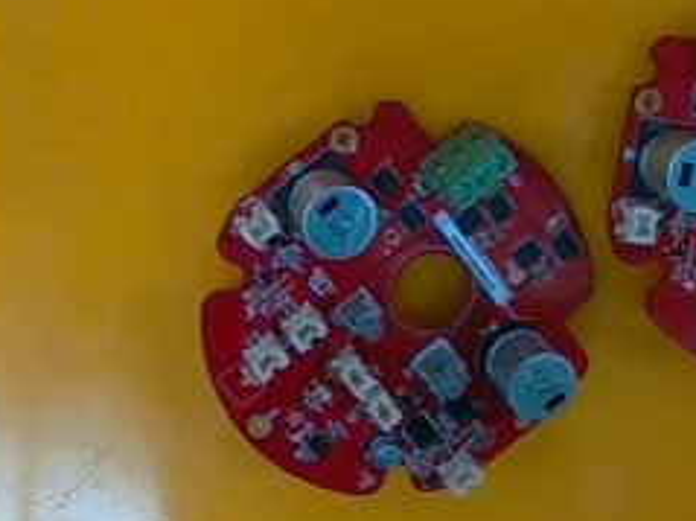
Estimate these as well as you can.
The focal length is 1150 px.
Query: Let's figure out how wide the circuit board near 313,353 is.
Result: approximately 0.090 m
